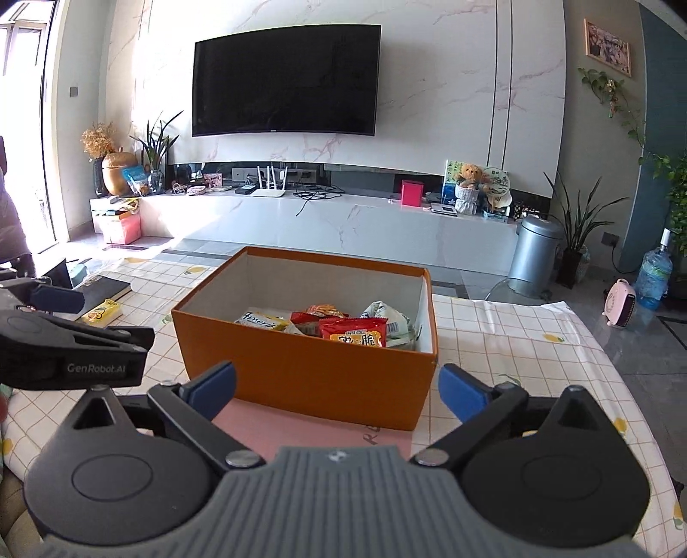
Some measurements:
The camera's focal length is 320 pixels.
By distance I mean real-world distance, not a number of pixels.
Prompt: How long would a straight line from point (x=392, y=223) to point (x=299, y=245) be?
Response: 55 cm.

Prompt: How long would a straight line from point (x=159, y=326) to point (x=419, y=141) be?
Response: 170 cm.

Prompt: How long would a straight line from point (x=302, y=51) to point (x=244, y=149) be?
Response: 73 cm.

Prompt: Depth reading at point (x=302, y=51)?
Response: 144 cm.

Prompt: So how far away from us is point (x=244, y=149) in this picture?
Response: 188 cm.

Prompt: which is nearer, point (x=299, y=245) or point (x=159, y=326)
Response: Point (x=159, y=326).

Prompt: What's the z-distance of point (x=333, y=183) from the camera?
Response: 192 cm.

